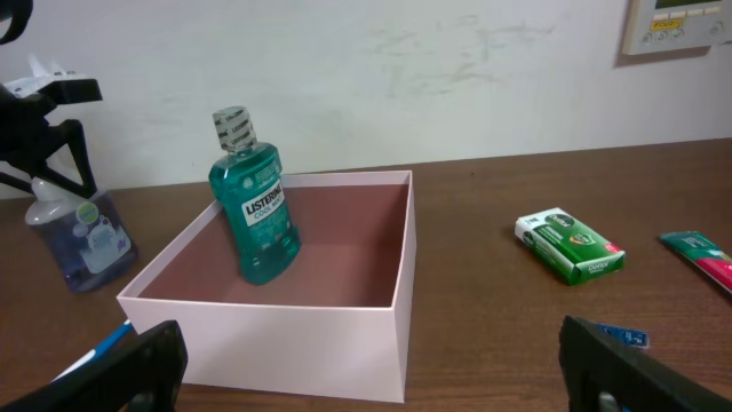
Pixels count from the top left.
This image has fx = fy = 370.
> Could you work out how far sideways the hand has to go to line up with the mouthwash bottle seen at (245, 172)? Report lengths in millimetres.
left by 108 millimetres
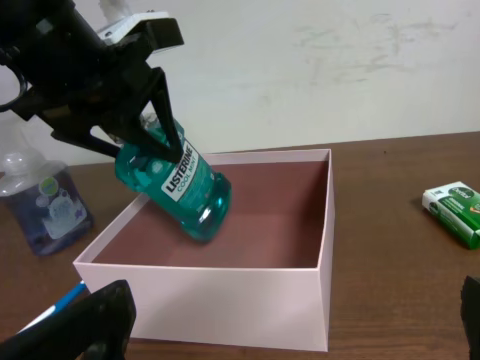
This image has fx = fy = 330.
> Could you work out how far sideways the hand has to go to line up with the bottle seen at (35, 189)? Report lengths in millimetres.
left by 311 millimetres
